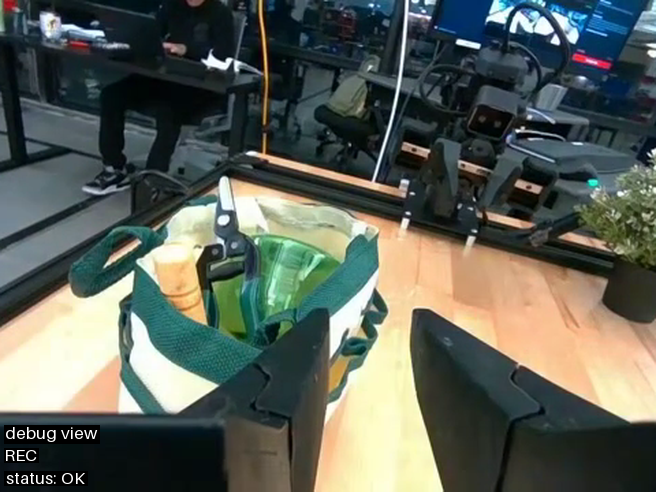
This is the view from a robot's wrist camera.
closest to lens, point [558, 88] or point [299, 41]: Point [558, 88].
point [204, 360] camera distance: 0.6 ft.
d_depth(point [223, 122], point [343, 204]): 8.4 ft.
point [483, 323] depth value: 1.7 ft.
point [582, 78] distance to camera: 4.2 ft.
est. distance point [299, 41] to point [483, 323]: 11.3 ft.
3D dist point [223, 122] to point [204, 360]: 11.1 ft.
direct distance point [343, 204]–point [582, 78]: 3.3 ft.
